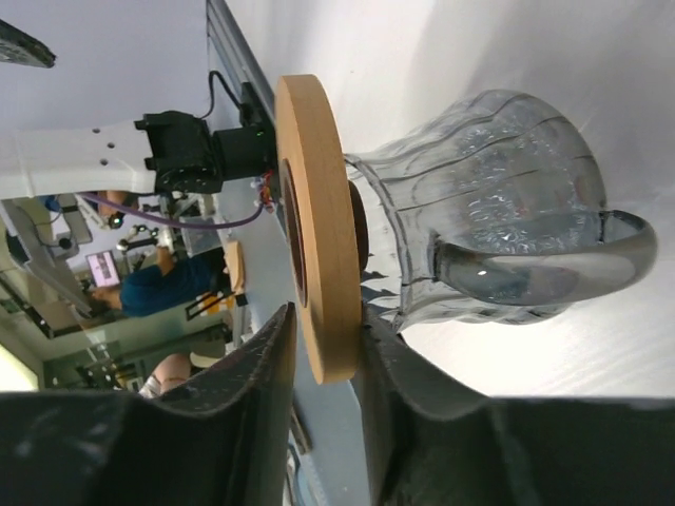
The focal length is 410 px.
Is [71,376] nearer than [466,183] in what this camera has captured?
No

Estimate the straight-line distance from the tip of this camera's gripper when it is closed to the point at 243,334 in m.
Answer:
0.921

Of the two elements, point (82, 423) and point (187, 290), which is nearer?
point (82, 423)

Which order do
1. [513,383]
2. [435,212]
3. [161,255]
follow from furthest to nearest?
[161,255] → [513,383] → [435,212]

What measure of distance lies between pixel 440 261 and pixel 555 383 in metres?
0.119

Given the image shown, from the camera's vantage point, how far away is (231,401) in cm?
6.5

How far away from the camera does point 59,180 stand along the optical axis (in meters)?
0.403

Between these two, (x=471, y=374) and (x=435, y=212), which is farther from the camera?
(x=471, y=374)

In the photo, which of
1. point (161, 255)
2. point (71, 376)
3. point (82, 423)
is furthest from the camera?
point (71, 376)

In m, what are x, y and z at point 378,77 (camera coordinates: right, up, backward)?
(0.028, 0.124, -0.285)

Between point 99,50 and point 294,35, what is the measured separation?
1.439 ft

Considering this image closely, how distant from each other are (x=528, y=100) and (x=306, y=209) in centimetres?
12.7

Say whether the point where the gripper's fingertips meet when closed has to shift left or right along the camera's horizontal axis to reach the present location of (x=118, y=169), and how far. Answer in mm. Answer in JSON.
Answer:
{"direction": "left", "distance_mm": 220}

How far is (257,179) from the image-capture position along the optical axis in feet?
2.049

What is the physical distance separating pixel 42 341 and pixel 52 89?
3764 mm

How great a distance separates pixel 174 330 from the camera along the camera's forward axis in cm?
399.0

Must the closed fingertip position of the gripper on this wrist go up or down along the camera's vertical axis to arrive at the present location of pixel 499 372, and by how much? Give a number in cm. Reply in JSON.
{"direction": "down", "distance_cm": 4.9}

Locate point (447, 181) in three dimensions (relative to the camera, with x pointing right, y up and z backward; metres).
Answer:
(0.041, 0.028, -0.153)

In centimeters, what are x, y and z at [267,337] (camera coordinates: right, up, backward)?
(-1.8, -2.1, -10.7)

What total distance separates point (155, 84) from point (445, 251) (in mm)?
758

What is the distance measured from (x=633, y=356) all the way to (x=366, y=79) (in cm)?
23.8

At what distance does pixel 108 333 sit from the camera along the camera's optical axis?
147.87 inches

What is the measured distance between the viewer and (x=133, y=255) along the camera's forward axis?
9.701 ft

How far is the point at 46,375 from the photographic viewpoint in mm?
3677

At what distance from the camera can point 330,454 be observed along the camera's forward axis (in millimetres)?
604

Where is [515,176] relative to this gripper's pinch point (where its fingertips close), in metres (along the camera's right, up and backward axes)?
(0.072, 0.051, -0.008)

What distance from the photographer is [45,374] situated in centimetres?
367.3
